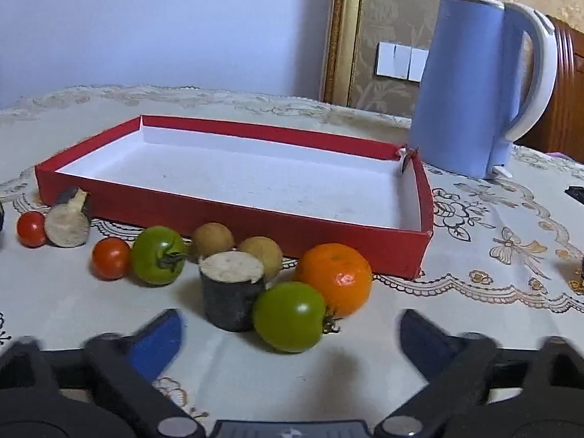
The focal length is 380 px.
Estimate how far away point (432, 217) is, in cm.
25.6
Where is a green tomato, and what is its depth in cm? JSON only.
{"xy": [287, 314], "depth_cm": 17.3}
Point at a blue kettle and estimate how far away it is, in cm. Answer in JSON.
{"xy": [472, 111], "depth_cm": 42.3}
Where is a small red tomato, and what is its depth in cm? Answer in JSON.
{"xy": [31, 222], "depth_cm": 23.1}
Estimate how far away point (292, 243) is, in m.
0.249
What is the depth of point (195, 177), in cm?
35.9
